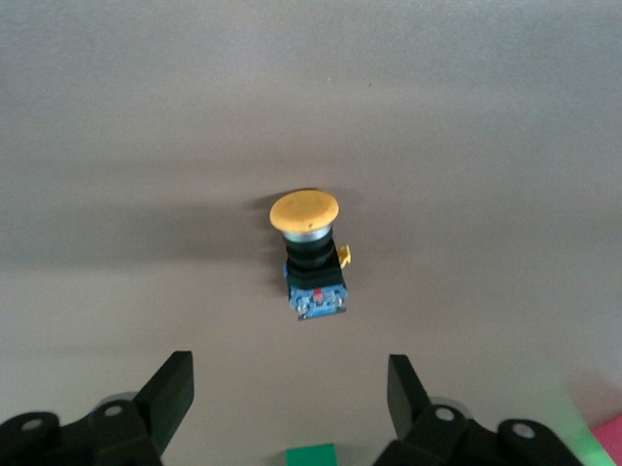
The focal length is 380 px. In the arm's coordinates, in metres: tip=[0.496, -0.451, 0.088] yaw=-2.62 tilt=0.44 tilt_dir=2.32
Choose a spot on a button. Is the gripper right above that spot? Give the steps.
Button: pixel (312, 254)
Spot straight below the gripper: (282, 273)
Offset right in the picture ~ 0.018 m
Offset up in the picture ~ 0.019 m
Picture right, in the arm's axes = (cos(yaw), sin(yaw)) = (cos(-2.62), sin(-2.62)) = (-0.867, -0.498)
Picture up, in the arm's axes = (-sin(yaw), cos(yaw)) = (0.498, -0.867)
Move = offset right * picture right + offset up * picture up = 0.018 * (-0.867, -0.498) + 0.019 * (0.498, -0.867) = (-0.006, -0.025) m
Goal = tip + move = (0.496, -0.451) + (-0.006, -0.025) = (0.490, -0.476) m
Distance to move = sqrt((-0.006)**2 + (-0.025)**2) = 0.026 m
Lined up (within 0.02 m)? 0.026 >= 0.02, so no
